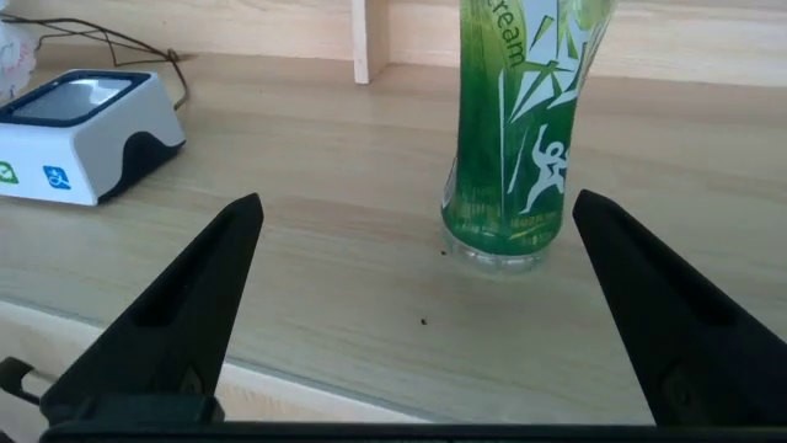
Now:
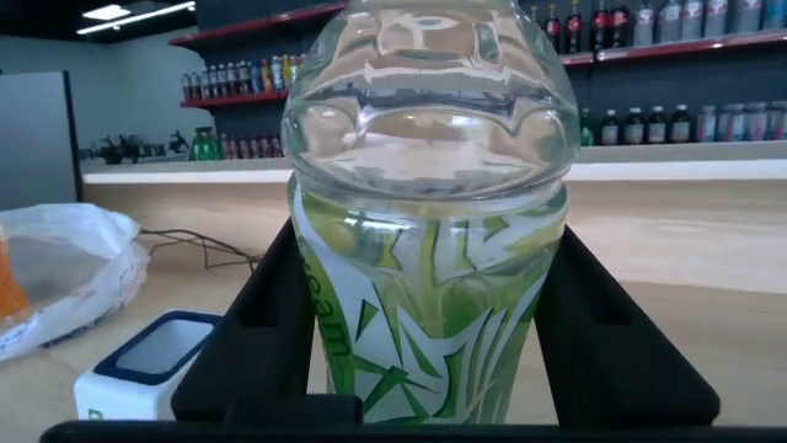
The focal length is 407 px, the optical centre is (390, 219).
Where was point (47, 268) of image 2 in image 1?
out of view
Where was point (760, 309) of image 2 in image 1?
[679, 93]
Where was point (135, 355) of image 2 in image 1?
[37, 107]
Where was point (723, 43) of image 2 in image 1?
out of view
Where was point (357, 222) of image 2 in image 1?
out of view
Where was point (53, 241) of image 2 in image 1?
out of view
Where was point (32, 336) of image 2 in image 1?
out of view
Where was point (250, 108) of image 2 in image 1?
out of view
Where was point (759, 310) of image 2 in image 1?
[678, 94]
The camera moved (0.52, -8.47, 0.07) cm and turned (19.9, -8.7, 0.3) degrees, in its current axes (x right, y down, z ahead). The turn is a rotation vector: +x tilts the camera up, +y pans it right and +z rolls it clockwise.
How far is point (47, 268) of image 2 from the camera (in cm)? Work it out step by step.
In image 1: out of view, so can't triangulate
Depth ≈ 64.3 cm
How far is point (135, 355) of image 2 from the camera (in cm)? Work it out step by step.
In image 1: (37, 107)
Lens distortion: small
Corrected for the turn = (37, 107) rotated by (-19.9, 8.7, -0.3) degrees = (141, 257)
Parallax in y = 257 − 355 = -98 px
Pixels from centre = 257 − 219 = 38 px
Depth = (focal length × move down − pixels from centre × move ahead) / parallax = (407 × (-8.47) − 38 × 0.07) / (-98) = (-3447.29 − 2.66) / (-98) = -3449.95 / (-98) = 35.2 cm
